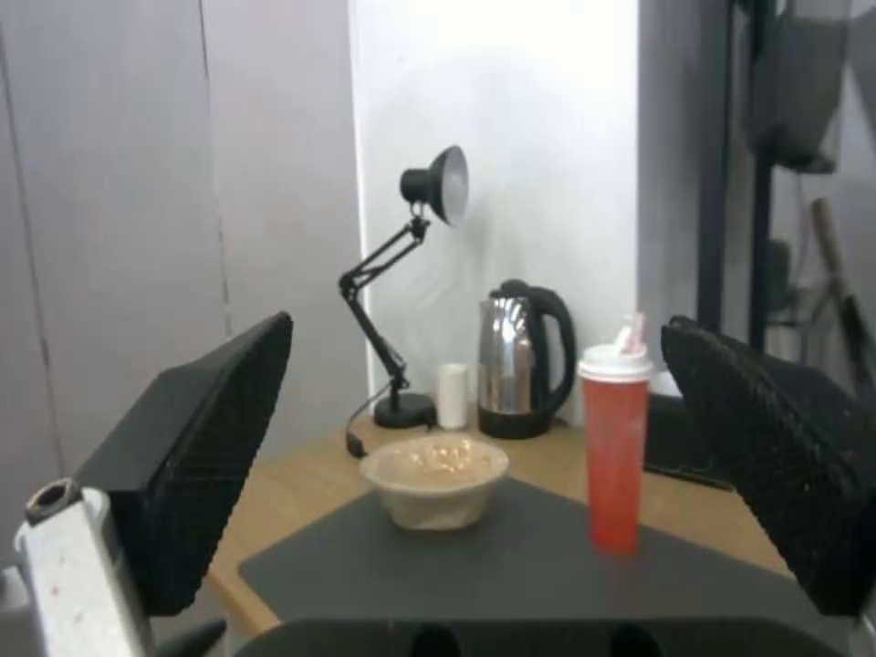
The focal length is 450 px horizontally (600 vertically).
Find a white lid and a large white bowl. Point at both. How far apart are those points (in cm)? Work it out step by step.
White lid: pixel (600, 363), depth ≈ 52.3 cm
Large white bowl: pixel (424, 468), depth ≈ 68.3 cm
Offset in the image plane ≈ 25.0 cm
Depth offset = 68.3 - 52.3 = 16.0 cm
Distance = √(offset in the image plane² + depth offset²) = √(25.0² + 16.0²) = 29.7 cm
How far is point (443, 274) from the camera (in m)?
1.174
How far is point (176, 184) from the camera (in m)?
1.115
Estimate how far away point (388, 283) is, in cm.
133.9
